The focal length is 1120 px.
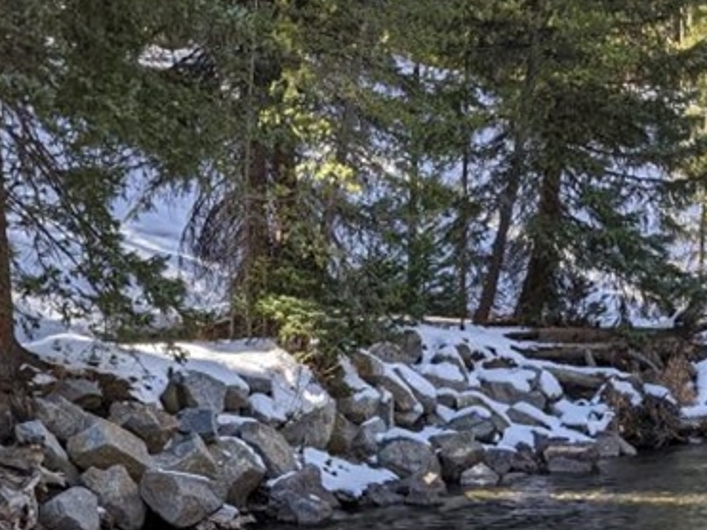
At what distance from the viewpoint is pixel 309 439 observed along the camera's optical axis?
47.5ft

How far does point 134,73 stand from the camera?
12.5 meters

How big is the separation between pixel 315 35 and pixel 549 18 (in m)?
5.89

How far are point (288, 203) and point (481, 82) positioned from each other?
5929 millimetres

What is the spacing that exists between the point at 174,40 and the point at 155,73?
47cm

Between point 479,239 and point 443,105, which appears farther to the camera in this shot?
point 479,239

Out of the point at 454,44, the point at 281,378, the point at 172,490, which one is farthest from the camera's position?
the point at 454,44

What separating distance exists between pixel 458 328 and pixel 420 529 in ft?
24.5

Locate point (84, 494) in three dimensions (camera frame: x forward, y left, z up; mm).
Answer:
(11552, 2789, -2383)

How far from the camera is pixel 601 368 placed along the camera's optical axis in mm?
19739

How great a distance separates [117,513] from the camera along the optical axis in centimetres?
1184

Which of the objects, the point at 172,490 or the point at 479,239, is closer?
the point at 172,490

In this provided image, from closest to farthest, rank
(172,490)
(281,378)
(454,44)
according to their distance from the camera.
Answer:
(172,490) → (281,378) → (454,44)

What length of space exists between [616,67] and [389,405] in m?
7.71

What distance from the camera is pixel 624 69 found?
20156 mm

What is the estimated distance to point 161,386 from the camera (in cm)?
1396

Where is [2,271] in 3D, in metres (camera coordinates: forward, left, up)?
(12.65, 3.98, -0.08)

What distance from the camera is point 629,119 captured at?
20.3 metres

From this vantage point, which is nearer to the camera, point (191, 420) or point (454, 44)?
point (191, 420)

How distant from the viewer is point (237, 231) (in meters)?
15.7

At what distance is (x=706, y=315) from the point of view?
73.3 ft

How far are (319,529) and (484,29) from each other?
1090 centimetres

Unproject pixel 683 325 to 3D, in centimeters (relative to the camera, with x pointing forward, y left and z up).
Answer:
(2153, -631, -115)
